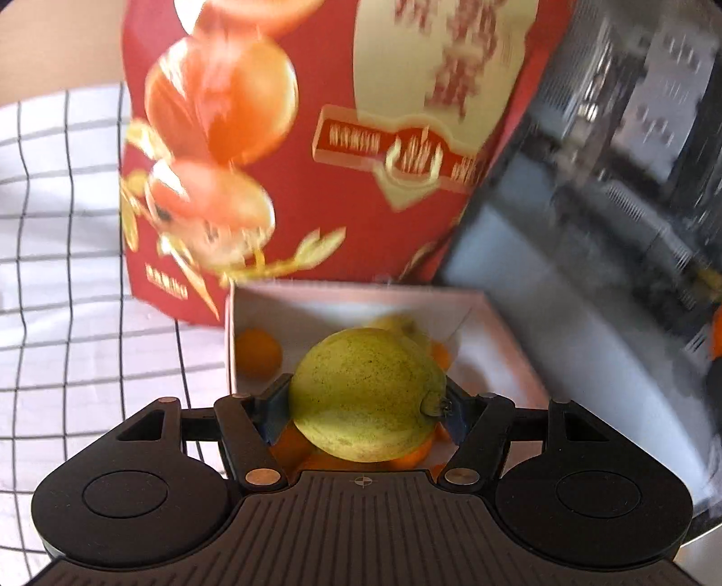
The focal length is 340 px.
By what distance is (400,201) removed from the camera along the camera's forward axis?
0.199m

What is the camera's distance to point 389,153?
0.575ft

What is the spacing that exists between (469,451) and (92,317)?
10.81 inches

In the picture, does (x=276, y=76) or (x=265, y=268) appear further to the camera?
(x=265, y=268)

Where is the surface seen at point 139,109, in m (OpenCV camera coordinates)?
(-0.126, -0.106, 0.138)

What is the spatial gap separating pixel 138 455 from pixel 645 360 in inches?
10.46

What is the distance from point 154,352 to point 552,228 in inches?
13.91

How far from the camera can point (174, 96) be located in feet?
0.426

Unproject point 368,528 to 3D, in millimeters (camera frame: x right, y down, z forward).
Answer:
(1, 38, 46)

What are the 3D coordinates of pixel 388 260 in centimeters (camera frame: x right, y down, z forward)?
(1.8, -2.5, 23.0)

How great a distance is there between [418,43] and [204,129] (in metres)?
0.118

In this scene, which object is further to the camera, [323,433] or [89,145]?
[89,145]

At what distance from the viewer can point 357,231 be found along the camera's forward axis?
204 millimetres

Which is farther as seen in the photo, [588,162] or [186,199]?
[588,162]

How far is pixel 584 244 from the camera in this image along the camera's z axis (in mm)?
246

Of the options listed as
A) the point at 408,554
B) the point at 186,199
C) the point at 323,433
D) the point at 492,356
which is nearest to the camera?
the point at 408,554

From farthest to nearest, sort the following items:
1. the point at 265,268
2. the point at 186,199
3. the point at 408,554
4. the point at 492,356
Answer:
the point at 492,356
the point at 265,268
the point at 186,199
the point at 408,554

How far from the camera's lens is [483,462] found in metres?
0.063

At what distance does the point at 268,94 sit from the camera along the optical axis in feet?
0.452

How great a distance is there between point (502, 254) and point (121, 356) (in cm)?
30.8

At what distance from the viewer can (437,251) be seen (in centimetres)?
26.0

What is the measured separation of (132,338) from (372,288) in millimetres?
183

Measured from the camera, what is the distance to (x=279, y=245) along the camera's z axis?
7.65 inches
